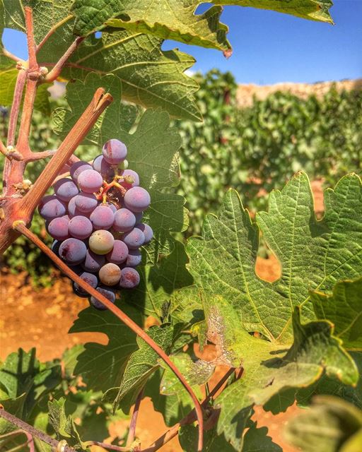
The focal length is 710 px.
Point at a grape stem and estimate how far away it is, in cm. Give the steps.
Location: (121, 316)
Endpoints: (21, 221), (201, 450)
Size in pixels = sqrt((201 - 21)**2 + (450 - 221)**2) = 291 px
Actual size ~ 14.2 cm
Distance from the camera = focal length * actual size / size in pixels = 710 * 14.2 / 291 = 34.6 cm
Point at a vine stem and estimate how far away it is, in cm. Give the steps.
Location: (134, 419)
Endpoints: (129, 446), (142, 388)
Size in pixels = sqrt((142 - 129)**2 + (446 - 388)**2) = 59 px
Actual size ~ 3.6 cm
Distance from the camera = focal length * actual size / size in pixels = 710 * 3.6 / 59 = 43.3 cm
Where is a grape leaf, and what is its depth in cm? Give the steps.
Location: (108, 355)
Endpoints: (97, 390), (122, 303)
Size in pixels = sqrt((122 - 97)**2 + (390 - 303)**2) = 91 px
Actual size ~ 6.2 cm
Distance from the camera = focal length * actual size / size in pixels = 710 * 6.2 / 91 = 48.4 cm
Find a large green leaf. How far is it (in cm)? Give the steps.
Location: (141, 367)
Endpoints: (114, 409), (167, 325)
Size in pixels = sqrt((167 - 114)**2 + (409 - 325)**2) = 99 px
Actual size ~ 5.3 cm
Distance from the camera = focal length * actual size / size in pixels = 710 * 5.3 / 99 = 38.0 cm
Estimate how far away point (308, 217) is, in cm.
39.1
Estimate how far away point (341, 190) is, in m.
0.379
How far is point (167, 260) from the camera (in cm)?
46.1
